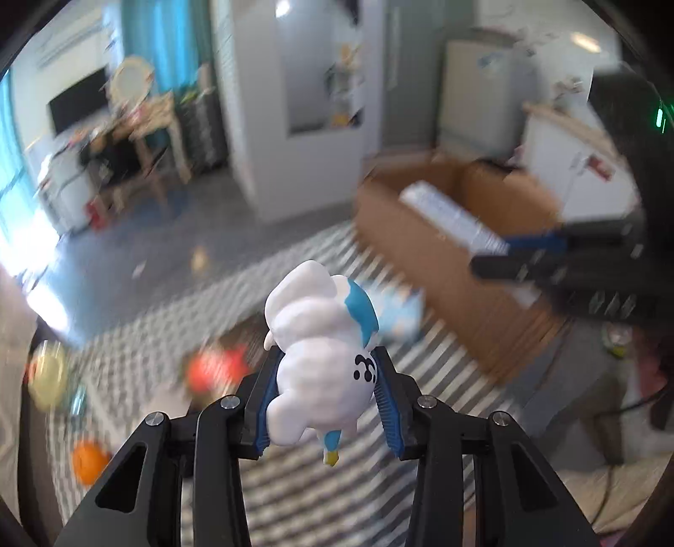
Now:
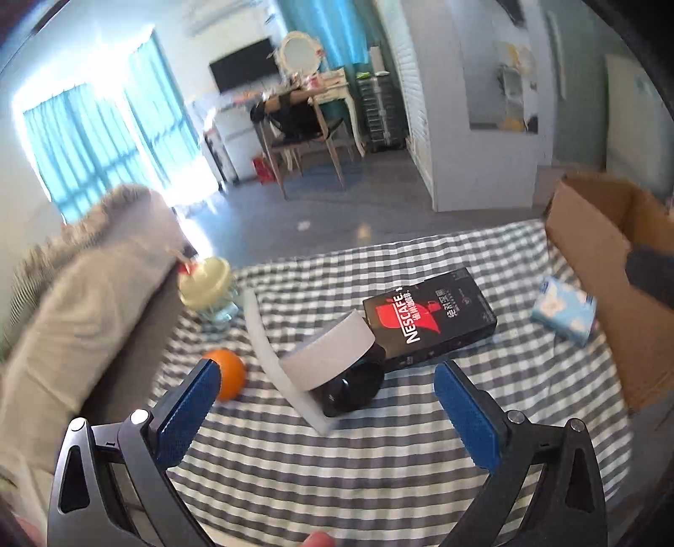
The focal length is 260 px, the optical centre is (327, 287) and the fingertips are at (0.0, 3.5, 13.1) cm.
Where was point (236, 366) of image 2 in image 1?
[97, 459]
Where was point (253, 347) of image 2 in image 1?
[107, 432]
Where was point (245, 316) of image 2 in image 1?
[92, 403]
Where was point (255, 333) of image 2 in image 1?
[104, 418]
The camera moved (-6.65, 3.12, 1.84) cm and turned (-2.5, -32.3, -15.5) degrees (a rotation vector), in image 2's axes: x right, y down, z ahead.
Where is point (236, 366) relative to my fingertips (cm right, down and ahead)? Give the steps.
Match in image 1: (97, 459)
Lens distortion: too large to triangulate
Depth by eye: about 25.1 cm
Right of the camera: about -9.5 cm
Down from the camera: about 8.2 cm
From the fingertips = (right, down, depth) - fingertips = (-9.5, 8.2, 25.1) - (0.0, 3.5, 13.1) = (-9.5, 4.7, 12.0) cm
Would closing now pinch that exact spot? no
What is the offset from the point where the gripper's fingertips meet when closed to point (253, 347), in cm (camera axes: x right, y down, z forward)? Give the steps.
Match in image 1: (107, 432)
Lens distortion: too large to triangulate
Depth by eye: about 28.6 cm
Right of the camera: about -8.5 cm
Down from the camera: about 7.0 cm
From the fingertips = (right, down, depth) - fingertips = (-8.5, 7.0, 28.6) - (0.0, 3.5, 13.1) = (-8.5, 3.5, 15.5) cm
Would closing now pinch that exact spot? no
